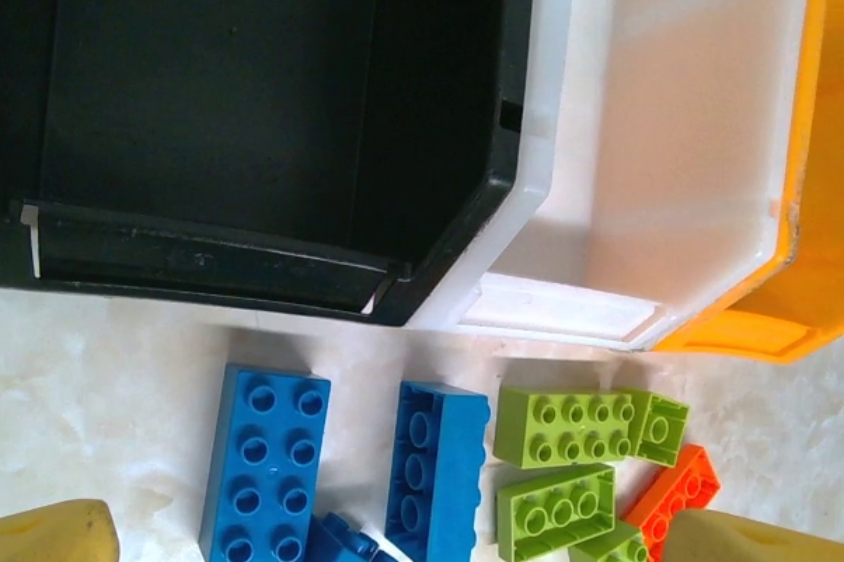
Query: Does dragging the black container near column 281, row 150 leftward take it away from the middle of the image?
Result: yes
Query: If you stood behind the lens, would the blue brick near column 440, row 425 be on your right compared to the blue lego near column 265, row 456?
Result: yes
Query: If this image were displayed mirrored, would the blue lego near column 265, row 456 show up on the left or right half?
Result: right
